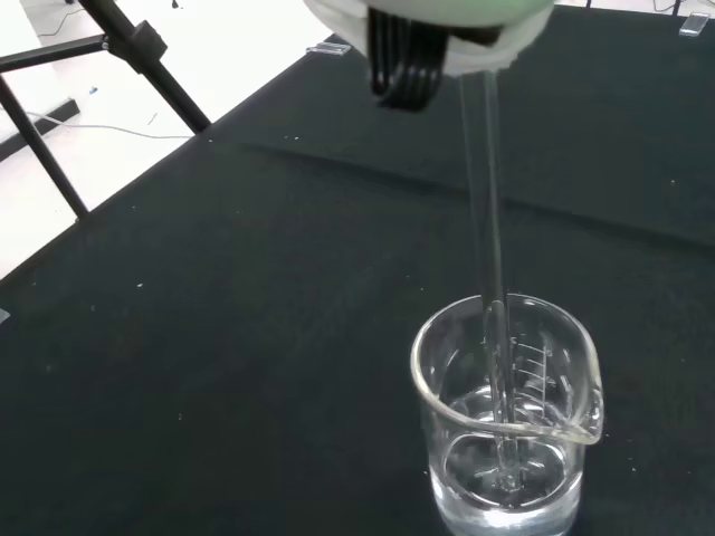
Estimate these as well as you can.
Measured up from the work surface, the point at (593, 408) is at 95 millimetres.
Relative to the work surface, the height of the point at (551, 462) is 60 millimetres.
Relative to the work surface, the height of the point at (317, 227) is 0 millimetres.
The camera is 296 millimetres above the work surface.
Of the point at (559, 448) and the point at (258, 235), the point at (258, 235) is lower.
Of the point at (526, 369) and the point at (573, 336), the point at (526, 369) is lower.
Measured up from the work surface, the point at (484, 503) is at 41 millimetres.
